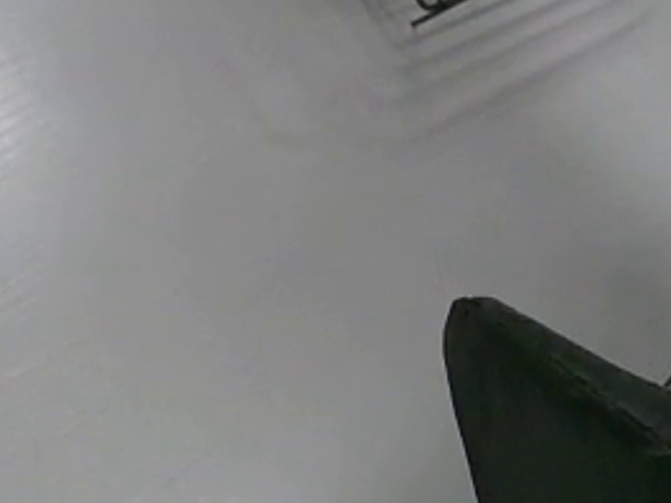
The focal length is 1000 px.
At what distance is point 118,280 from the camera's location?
398mm

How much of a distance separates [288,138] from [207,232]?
0.232 ft

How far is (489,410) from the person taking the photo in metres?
0.138

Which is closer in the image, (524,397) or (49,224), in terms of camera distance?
(524,397)

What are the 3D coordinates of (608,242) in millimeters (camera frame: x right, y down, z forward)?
(149, -6, 578)

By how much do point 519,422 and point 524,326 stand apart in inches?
0.48

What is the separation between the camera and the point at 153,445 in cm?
38.5

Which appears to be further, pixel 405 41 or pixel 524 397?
pixel 405 41

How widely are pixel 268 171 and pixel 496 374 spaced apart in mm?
332

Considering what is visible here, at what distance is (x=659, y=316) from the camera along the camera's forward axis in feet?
1.908

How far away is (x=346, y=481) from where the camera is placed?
43.0 cm

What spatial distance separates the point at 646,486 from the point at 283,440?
13.19 inches

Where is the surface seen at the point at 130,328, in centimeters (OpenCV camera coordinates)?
(-8.3, 3.1, 39.5)

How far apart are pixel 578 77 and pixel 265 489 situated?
0.336m

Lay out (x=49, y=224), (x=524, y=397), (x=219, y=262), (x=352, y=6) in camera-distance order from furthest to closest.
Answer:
1. (x=352, y=6)
2. (x=219, y=262)
3. (x=49, y=224)
4. (x=524, y=397)

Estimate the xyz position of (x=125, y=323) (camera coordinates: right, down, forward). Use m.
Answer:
(-0.085, 0.029, 0.394)

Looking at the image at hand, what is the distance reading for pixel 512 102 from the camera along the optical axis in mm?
572

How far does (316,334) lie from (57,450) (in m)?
0.131

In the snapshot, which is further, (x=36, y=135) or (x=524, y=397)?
(x=36, y=135)

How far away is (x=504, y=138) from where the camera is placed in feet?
1.835

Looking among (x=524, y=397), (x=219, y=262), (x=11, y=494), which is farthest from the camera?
(x=219, y=262)

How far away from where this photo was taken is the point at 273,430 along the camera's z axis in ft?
1.370

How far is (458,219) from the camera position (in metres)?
0.518
